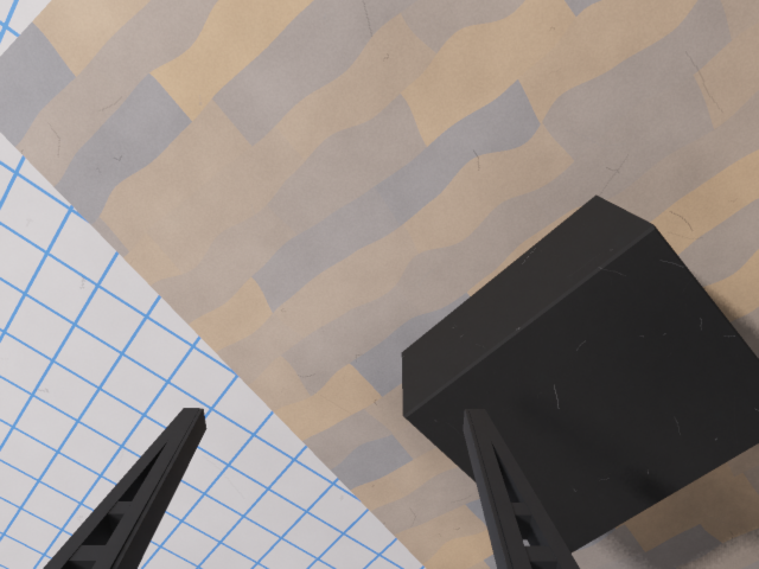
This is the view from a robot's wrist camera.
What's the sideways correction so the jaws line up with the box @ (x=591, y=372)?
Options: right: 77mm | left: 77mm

right: 77mm

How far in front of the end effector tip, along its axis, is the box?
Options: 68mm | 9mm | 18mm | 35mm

35mm

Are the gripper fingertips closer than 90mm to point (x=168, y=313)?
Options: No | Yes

No

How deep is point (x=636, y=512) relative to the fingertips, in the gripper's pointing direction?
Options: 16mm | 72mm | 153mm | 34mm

34mm

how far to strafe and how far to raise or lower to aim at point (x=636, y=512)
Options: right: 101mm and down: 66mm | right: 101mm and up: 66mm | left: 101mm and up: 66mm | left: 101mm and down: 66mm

right: 101mm and down: 66mm

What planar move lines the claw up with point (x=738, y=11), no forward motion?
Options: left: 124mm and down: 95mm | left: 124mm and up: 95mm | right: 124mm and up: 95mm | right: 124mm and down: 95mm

right: 124mm and up: 95mm

